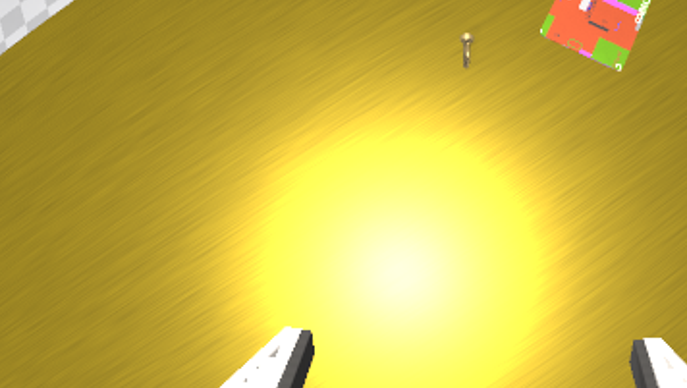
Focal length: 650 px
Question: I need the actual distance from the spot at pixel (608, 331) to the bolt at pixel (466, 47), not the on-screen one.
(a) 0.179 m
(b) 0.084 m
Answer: a

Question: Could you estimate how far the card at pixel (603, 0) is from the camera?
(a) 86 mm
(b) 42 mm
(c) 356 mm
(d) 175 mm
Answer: c

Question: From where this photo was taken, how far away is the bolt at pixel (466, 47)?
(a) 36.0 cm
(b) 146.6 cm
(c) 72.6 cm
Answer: a

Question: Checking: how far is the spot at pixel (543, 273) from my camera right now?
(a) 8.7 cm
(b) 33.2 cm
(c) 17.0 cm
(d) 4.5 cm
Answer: b

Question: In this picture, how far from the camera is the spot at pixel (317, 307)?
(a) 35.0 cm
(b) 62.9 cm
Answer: a

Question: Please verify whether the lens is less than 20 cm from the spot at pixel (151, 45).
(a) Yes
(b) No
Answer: b

